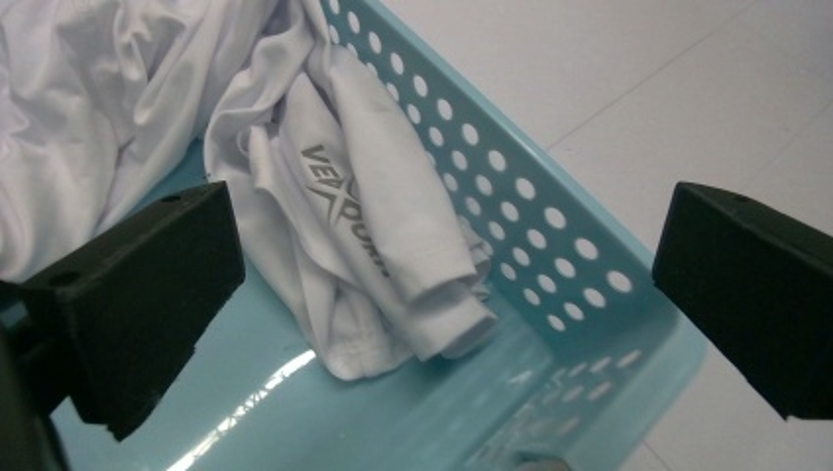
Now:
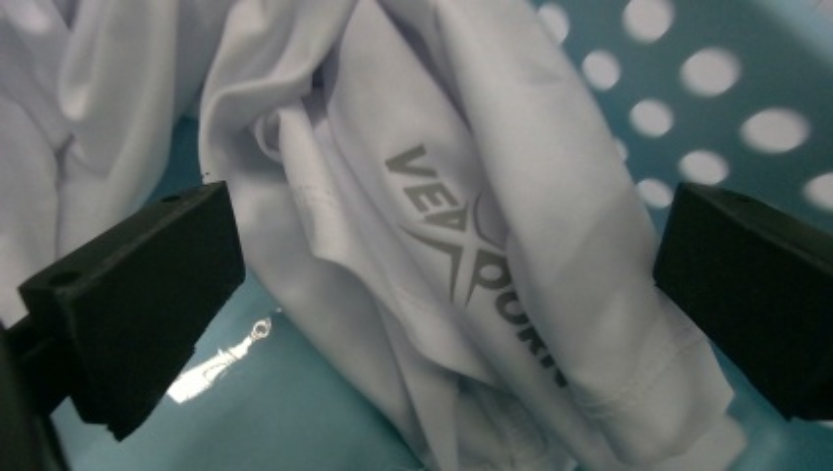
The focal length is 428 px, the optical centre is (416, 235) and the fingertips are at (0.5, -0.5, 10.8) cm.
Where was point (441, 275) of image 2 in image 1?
[323, 210]
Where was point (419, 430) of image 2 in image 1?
[307, 316]
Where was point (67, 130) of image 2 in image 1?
[131, 134]
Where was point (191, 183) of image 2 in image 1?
[194, 181]
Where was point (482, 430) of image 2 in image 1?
[345, 316]
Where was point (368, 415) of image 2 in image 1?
[280, 310]
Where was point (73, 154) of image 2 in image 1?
[129, 149]
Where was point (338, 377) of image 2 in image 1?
[264, 289]
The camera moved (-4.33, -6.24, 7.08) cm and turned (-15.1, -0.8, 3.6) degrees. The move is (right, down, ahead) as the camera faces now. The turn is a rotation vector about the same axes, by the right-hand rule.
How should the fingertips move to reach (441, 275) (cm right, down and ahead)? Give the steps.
Same point in image 1: (323, 210)
Lens distortion: small
Without the rotation = (323, 210) rotated by (15.1, 0.8, -3.6) degrees = (320, 99)
Shift in y = 99 − 275 = -176 px
Pixels from centre = 99 − 235 = -136 px
Depth = (focal length × move down − pixels from centre × move ahead) / shift = (428 × (-6.24) − (-136) × 7.08) / (-176) = (-2670.72 − (-962.88)) / (-176) = -1707.84 / (-176) = 9.7 cm
Right of the camera = (x − centre x) × depth / focal length = (441 − 416) × 9.7 / 428 = 0.6 cm
Down from the camera = (y − centre y) × depth / focal length = (275 − 235) × 9.7 / 428 = 0.9 cm
From the fingertips = (right, down, depth) − fingertips = (0.6, 0.9, 9.7) − (0.5, -0.5, 10.8) = (0.1, 1.4, -1.1) cm
Between the fingers? yes
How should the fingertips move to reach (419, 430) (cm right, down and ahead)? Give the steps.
Same point in image 1: (307, 316)
Lens distortion: small
Without the rotation = (307, 316) rotated by (15.1, 0.8, -3.6) degrees = (317, 209)
Shift in y = 209 − 430 = -221 px
Pixels from centre = 209 − 235 = -26 px
Depth = (focal length × move down − pixels from centre × move ahead) / shift = (428 × (-6.24) − (-26) × 7.08) / (-221) = (-2670.72 − (-184.08)) / (-221) = -2486.64 / (-221) = 11.3 cm
Right of the camera = (x − centre x) × depth / focal length = (419 − 416) × 11.3 / 428 = 0.1 cm
Down from the camera = (y − centre y) × depth / focal length = (430 − 235) × 11.3 / 428 = 5.1 cm
From the fingertips = (right, down, depth) − fingertips = (0.1, 5.1, 11.3) − (0.5, -0.5, 10.8) = (-0.4, 5.6, 0.5) cm
Between the fingers? no
